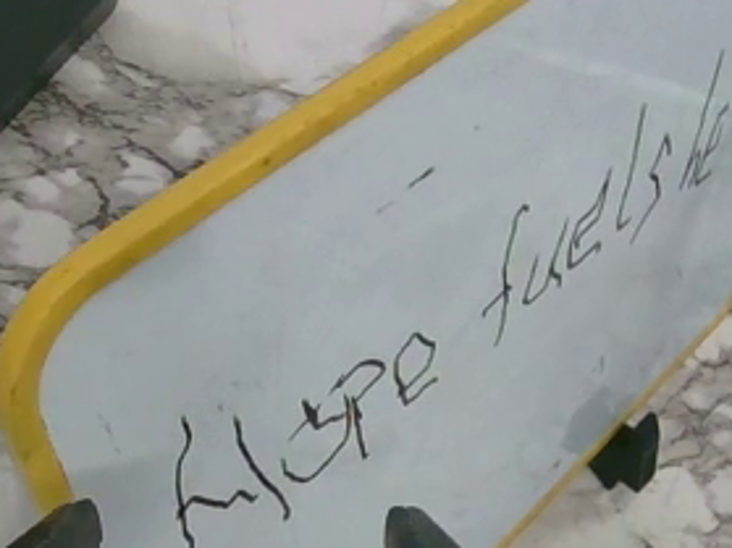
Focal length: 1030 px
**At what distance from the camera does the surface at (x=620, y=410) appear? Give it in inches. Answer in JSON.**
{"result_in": 15}

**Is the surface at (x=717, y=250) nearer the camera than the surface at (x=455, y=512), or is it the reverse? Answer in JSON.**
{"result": "surface at (x=455, y=512)"}

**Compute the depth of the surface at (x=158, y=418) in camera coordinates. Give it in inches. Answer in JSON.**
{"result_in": 7}

